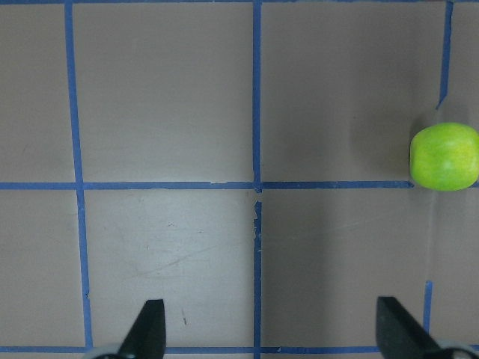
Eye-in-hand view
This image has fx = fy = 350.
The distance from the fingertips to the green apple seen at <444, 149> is 13.2 inches.
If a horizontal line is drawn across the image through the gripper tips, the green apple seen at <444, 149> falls above it.
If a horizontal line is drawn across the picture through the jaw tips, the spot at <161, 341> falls below it.
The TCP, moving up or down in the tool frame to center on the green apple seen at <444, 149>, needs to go 2.6 inches up.
